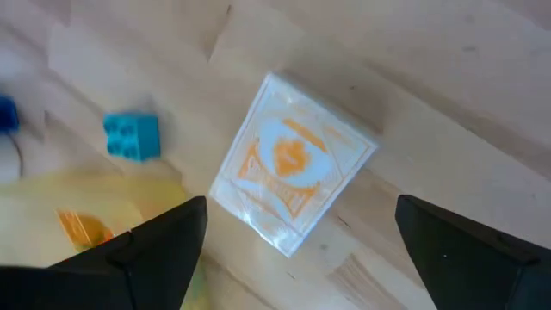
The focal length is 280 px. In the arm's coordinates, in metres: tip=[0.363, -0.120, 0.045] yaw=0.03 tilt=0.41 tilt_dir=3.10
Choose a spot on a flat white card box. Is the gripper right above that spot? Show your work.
Flat white card box: at (293, 164)
Spot straight below the gripper: (329, 170)
Error right in the picture ≈ -0.020 m
Error up in the picture ≈ 0.001 m
Picture right, in the arm's axes = (cos(yaw), sin(yaw)) = (cos(0.03), sin(0.03)) = (1.000, 0.030)
Picture up, in the arm's axes = (-sin(yaw), cos(yaw)) = (-0.030, 1.000)
Move = error right × picture right + error up × picture up = -0.020 × (1.000, 0.030) + 0.001 × (-0.030, 1.000) = (-0.020, 0.000) m
New position = tip + move = (0.363, -0.120) + (-0.020, 0.000) = (0.343, -0.120) m
Distance to move = √((-0.020)² + 0.000²) = 0.02000 m
Lined up (within 0.02 m)? 0.02000 ≥ 0.02, so no
